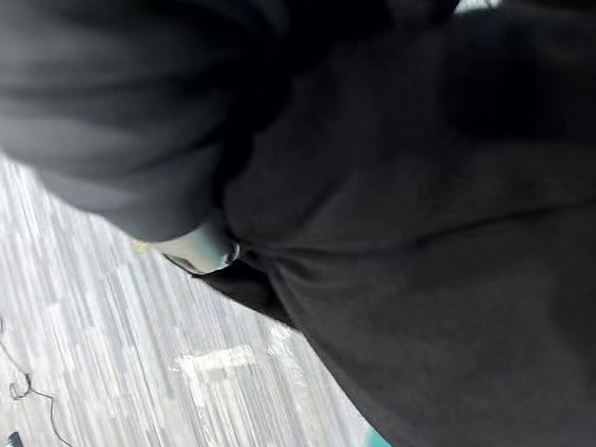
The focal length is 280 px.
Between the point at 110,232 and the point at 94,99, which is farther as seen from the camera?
the point at 110,232

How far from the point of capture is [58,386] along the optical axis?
1.10m

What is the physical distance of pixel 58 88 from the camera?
0.09 metres

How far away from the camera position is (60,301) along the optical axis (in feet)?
3.39

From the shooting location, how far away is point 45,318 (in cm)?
110.6

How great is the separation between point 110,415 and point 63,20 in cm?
125.7

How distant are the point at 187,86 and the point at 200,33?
0.01 m

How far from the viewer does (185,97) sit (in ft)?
0.27

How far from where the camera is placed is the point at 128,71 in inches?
3.70

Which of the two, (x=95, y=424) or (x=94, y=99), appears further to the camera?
(x=95, y=424)

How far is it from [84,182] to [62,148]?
0.01 m

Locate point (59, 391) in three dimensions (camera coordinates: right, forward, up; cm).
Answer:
(-92.2, 110.5, -62.6)

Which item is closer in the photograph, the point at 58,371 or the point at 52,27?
the point at 52,27

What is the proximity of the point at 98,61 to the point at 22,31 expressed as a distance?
0.065 ft

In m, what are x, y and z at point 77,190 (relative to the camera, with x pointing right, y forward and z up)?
(-0.069, 0.091, 0.014)

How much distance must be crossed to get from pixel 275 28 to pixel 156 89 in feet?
0.13

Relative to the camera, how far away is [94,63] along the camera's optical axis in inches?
3.55

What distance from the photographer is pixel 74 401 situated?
1.06 meters

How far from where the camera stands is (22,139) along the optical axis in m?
0.10

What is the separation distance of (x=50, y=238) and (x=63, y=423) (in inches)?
29.53

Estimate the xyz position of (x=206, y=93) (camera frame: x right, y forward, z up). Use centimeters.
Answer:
(-2.5, 8.4, 4.2)
